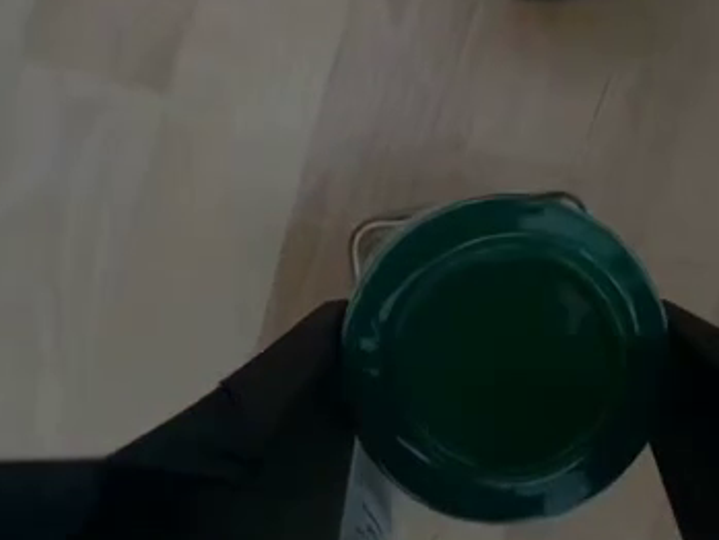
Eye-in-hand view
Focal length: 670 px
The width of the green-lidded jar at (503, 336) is 42 mm.
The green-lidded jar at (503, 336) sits 89 mm from the camera.
